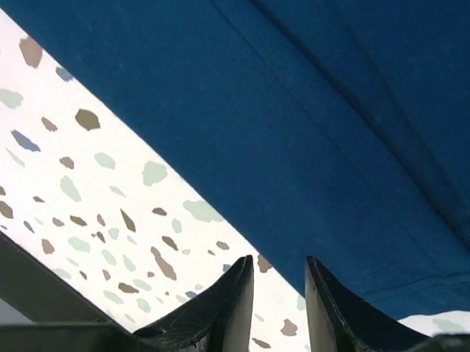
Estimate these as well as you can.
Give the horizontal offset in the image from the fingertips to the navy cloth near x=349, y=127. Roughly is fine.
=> 29 mm to the right
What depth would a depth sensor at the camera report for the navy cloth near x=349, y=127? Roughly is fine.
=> 147 mm
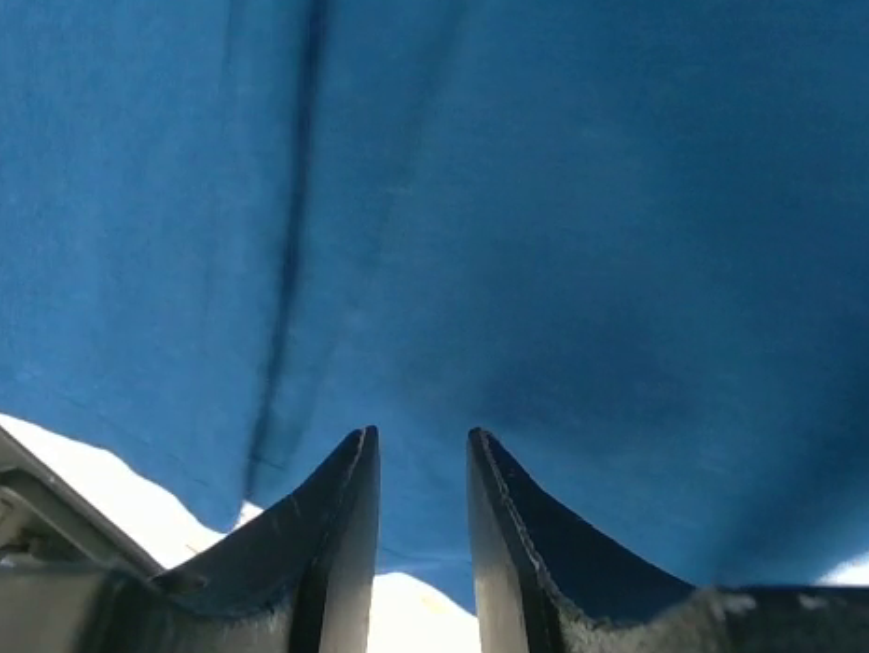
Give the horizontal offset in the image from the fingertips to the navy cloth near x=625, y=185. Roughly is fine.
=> 31 mm to the right
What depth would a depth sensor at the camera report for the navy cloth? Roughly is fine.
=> 110 mm
